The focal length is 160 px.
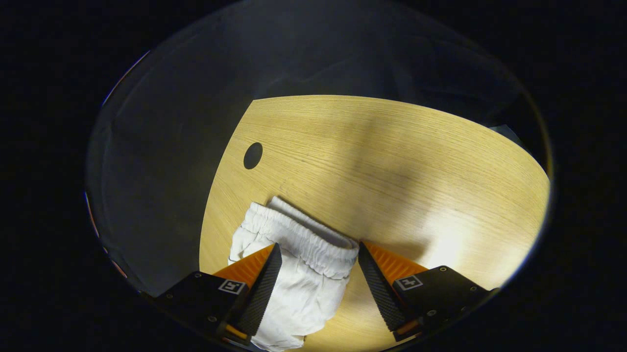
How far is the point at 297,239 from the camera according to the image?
16.8 cm

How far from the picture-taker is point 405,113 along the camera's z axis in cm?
15.7

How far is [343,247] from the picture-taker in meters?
0.150

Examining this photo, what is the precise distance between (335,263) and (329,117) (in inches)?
8.51

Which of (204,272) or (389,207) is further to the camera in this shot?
(204,272)

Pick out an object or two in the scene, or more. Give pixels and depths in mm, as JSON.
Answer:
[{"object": "light wooden table", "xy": [392, 146], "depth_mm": 156}]

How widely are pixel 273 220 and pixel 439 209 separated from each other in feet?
0.630

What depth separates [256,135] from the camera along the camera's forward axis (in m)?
0.302

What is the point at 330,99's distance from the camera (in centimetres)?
22.7

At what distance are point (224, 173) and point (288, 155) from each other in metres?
0.207

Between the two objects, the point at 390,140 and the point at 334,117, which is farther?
the point at 334,117

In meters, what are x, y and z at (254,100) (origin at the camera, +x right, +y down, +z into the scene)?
(-0.171, -0.257, 0.370)

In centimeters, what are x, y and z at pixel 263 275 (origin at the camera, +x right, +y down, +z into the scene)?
(-3.6, 7.7, 8.7)

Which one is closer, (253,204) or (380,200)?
(380,200)

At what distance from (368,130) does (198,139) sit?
365 mm

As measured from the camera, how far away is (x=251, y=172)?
0.905 ft

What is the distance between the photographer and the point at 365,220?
15.3 cm

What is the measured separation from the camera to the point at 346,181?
175 millimetres
